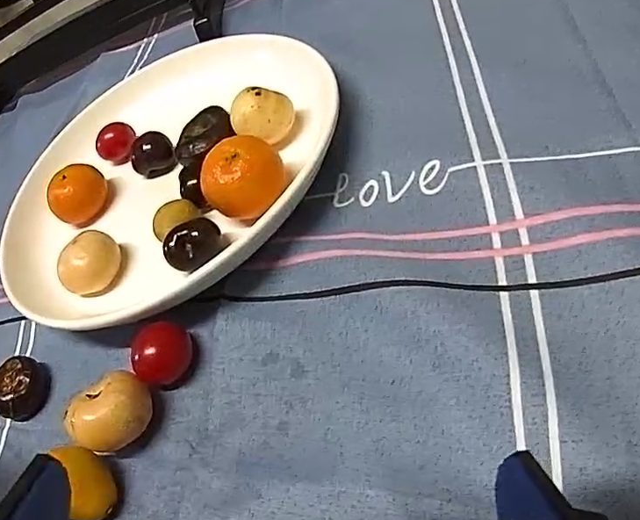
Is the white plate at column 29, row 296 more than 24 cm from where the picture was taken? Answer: Yes.
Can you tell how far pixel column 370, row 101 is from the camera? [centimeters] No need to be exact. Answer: 33 cm.
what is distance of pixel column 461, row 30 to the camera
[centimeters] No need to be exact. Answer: 34 cm.
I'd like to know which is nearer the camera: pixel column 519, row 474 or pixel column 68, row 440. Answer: Pixel column 519, row 474.
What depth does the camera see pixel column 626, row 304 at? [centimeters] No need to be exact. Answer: 20 cm.
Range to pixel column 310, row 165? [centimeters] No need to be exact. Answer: 27 cm.
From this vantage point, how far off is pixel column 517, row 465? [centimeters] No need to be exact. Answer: 10 cm.
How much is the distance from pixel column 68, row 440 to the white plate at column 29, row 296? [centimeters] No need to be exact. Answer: 10 cm.
